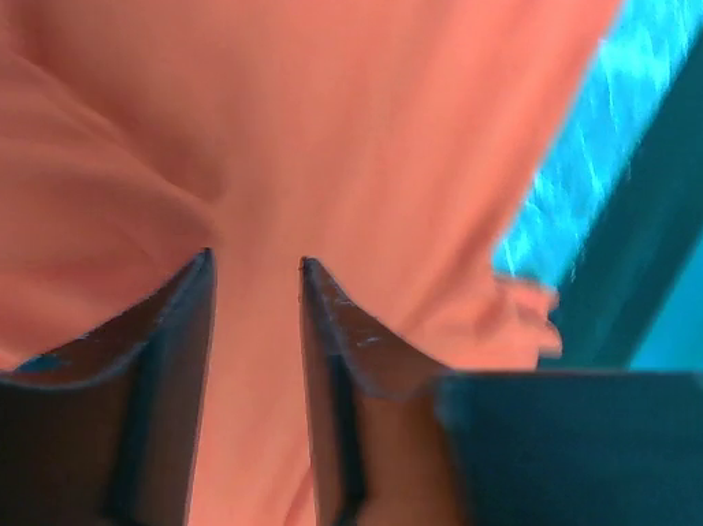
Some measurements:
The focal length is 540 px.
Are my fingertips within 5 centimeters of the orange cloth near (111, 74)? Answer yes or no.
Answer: no
